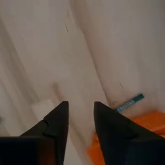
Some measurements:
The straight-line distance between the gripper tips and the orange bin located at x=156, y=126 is 0.169 meters.
